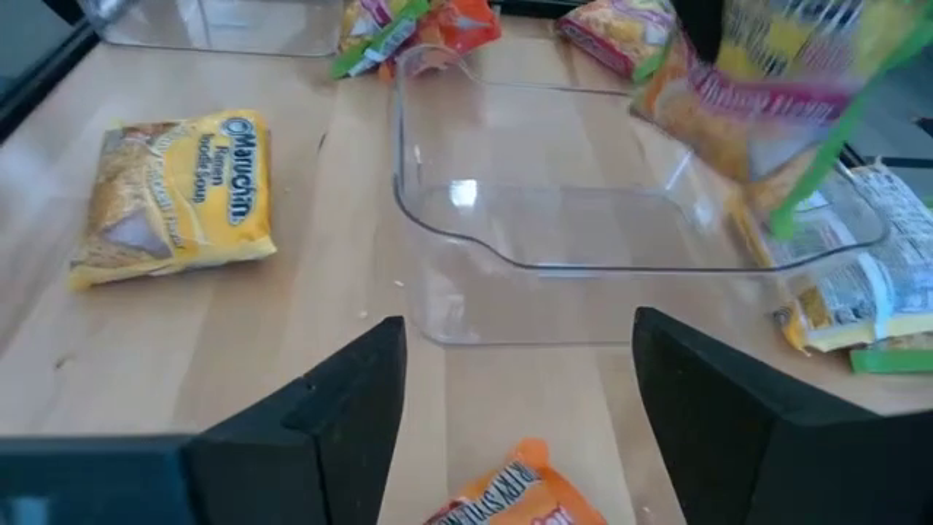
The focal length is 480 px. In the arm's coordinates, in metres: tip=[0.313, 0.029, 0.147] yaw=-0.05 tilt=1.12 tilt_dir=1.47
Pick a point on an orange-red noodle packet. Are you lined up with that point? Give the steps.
Orange-red noodle packet: at (522, 495)
Spot straight below the gripper: (460, 510)
Error right in the image ≈ 0.026 m
Error up in the image ≈ 0.005 m
Image right, in the arm's axes = (cos(yaw), sin(yaw)) = (cos(-0.05), sin(-0.05)) = (0.999, -0.050)
Image up, in the arm's axes = (-sin(yaw), cos(yaw)) = (0.050, 0.999)
Move = error right × image right + error up × image up = 0.026 × (0.999, -0.050) + 0.005 × (0.050, 0.999) = (0.026, 0.004) m
Target = tip + move = (0.313, 0.029) + (0.026, 0.004) = (0.339, 0.033) m
Distance to move = √(0.026² + 0.004²) = 0.026 m
Lined up (within 0.02 m)? 0.026 ≥ 0.02, so no
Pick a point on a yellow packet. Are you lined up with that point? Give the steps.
Yellow packet: at (180, 197)
Spot straight below the gripper: (460, 510)
Error right in the image ≈ -0.172 m
Error up in the image ≈ 0.161 m
Image right, in the arm's axes = (cos(yaw), sin(yaw)) = (cos(-0.05), sin(-0.05)) = (0.999, -0.050)
Image up, in the arm's axes = (-sin(yaw), cos(yaw)) = (0.050, 0.999)
Move = error right × image right + error up × image up = -0.172 × (0.999, -0.050) + 0.161 × (0.050, 0.999) = (-0.164, 0.169) m
Target = tip + move = (0.313, 0.029) + (-0.164, 0.169) = (0.149, 0.198) m
Distance to move = √((-0.164)² + 0.169²) = 0.235 m
Lined up (within 0.02 m)? 0.235 ≥ 0.02, so no
